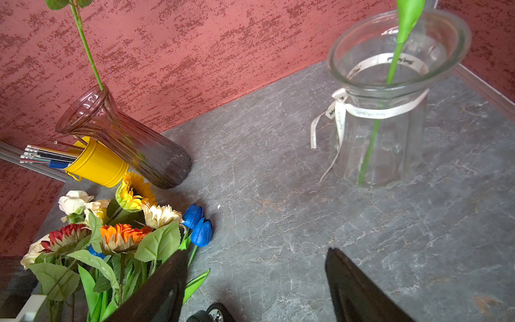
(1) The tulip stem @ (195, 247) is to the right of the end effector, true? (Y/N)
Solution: N
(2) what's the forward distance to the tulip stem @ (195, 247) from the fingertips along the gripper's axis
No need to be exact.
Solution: 15 cm
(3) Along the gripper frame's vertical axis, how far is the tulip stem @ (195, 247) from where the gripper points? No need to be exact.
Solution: down: 18 cm
